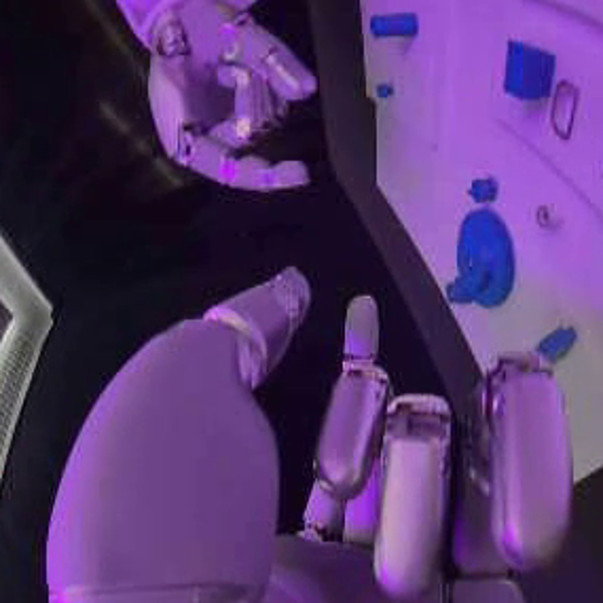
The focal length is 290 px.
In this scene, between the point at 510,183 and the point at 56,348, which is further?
the point at 56,348

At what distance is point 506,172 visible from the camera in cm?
16.4

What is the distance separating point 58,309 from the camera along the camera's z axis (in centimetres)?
133.4

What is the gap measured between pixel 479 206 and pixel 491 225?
0.028 meters

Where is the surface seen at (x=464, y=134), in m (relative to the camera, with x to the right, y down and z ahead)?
(0.126, -0.110, 0.199)

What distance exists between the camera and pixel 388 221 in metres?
0.454

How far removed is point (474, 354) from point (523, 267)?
0.104 meters

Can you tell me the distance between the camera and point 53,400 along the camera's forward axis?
2.915 feet

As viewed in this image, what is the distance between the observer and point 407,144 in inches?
12.14

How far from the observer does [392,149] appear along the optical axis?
35.5 cm

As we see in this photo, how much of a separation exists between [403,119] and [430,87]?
63mm

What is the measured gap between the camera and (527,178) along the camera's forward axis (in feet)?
0.475

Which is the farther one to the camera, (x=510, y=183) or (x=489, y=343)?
(x=489, y=343)

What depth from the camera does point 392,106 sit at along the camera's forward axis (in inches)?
11.49

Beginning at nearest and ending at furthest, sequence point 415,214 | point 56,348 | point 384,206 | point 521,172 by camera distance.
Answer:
point 521,172 → point 415,214 → point 384,206 → point 56,348

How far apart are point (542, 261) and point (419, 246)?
0.204 meters

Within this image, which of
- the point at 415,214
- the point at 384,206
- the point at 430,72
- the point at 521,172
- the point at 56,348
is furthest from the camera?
the point at 56,348

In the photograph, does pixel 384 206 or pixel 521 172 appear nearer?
pixel 521 172

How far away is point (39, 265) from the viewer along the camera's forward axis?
1.276 m

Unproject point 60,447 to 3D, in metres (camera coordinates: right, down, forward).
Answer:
(-0.858, 0.371, 0.742)

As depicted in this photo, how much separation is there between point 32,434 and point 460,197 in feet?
4.688

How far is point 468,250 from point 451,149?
0.075 meters

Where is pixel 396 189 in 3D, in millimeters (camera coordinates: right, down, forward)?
(129, -126, 381)
